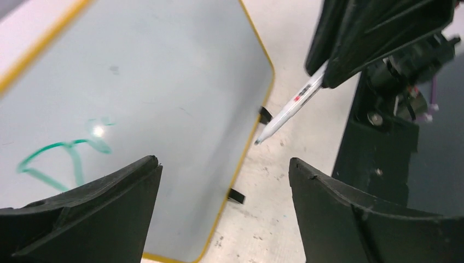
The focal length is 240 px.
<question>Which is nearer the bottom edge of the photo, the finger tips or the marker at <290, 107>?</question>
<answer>The finger tips are nearer the bottom of the photo than the marker at <290, 107>.</answer>
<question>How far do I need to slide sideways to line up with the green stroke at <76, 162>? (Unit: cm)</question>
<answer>Roughly 12.0cm left.</answer>
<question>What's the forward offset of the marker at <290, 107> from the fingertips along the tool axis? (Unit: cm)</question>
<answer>It's 4.1cm.</answer>
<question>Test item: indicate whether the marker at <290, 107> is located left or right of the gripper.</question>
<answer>Confirmed: right.</answer>
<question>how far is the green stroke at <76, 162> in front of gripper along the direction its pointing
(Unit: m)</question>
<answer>It's 0.020m.</answer>
